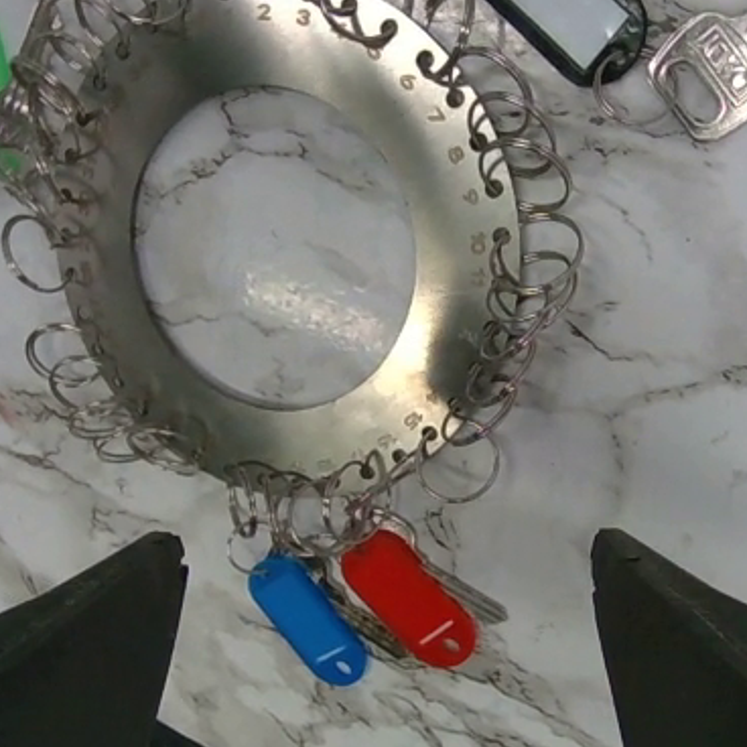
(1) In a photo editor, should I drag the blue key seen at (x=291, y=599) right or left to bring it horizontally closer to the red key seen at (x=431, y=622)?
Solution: right
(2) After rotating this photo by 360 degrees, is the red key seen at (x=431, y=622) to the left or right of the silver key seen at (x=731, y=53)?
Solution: left
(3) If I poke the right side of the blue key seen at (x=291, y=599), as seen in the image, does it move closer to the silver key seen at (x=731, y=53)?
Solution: no
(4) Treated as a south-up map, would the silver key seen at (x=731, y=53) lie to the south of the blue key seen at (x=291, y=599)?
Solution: yes
